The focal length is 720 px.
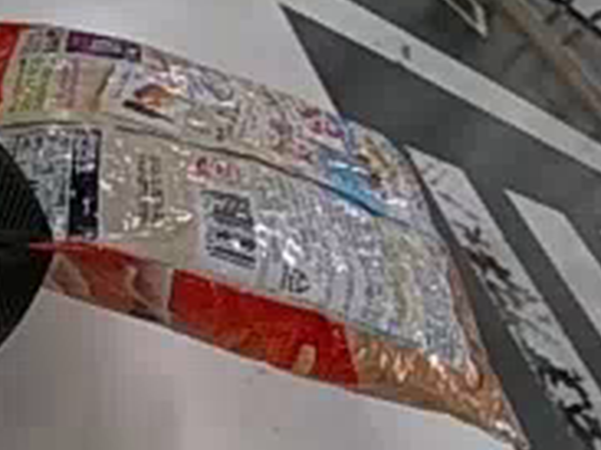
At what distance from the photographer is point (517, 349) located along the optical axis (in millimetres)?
2405

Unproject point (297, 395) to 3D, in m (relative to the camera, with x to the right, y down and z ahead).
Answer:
(-0.002, 0.096, 0.401)

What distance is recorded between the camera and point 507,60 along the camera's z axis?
585.9 cm

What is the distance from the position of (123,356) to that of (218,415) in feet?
0.185

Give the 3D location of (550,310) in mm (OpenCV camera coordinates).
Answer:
(974, 337, 2842)

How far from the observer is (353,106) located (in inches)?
117.93

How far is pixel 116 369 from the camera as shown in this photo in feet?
1.090

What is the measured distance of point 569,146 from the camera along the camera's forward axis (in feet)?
16.834

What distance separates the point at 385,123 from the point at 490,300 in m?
0.945

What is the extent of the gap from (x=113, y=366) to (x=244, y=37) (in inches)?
17.90

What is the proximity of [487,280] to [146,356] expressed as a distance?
2.417m

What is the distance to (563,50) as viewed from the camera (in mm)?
7232

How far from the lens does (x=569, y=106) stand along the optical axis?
6163mm

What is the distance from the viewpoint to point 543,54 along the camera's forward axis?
7267 millimetres

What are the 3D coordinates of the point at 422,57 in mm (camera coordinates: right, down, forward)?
(707, -985, 4261)

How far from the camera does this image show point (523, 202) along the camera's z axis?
11.750ft
